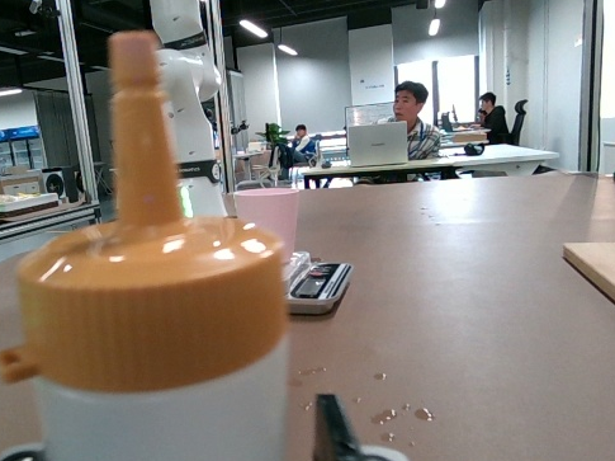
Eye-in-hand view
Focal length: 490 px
> How far to the side of the end effector does the bottle @ [152, 353] lie, in mm?
5 left
> How far away from the fingertips is the cup @ [271, 207], in mm? Just the number.
392
> In the end effector frame, what up/down move lines me up with the bottle @ [152, 353], in mm?
50 up
> What's the z-distance of the bottle @ [152, 353] from the camera, in mm? Just the number.
79
